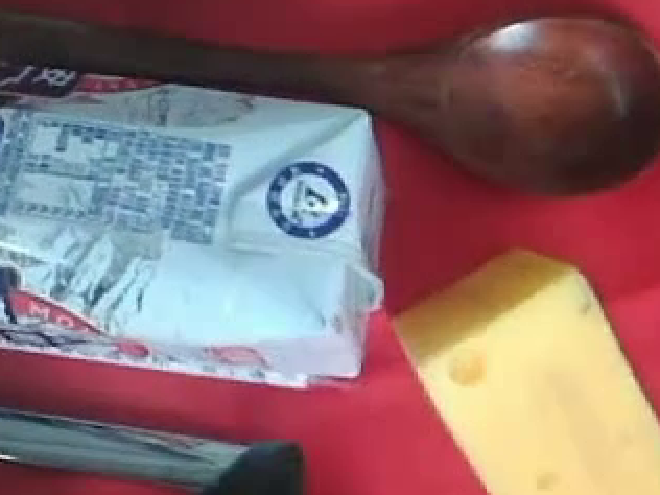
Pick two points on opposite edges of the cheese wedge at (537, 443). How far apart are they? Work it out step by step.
True size ~ 3.5 cm
Opposite edges: (478, 479), (638, 384)
Apparent size = sqrt((638 - 478)**2 + (479 - 384)**2) = 186 px
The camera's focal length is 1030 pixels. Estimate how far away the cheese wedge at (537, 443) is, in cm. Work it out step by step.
Distance = focal length * true size / apparent size = 1030 * 3.5 / 186 = 19.4 cm
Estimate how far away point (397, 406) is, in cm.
21.2
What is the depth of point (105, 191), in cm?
17.5
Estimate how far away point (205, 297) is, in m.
0.173
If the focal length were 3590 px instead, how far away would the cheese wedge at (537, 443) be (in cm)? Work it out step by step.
Distance = focal length * true size / apparent size = 3590 * 3.5 / 186 = 67.6 cm
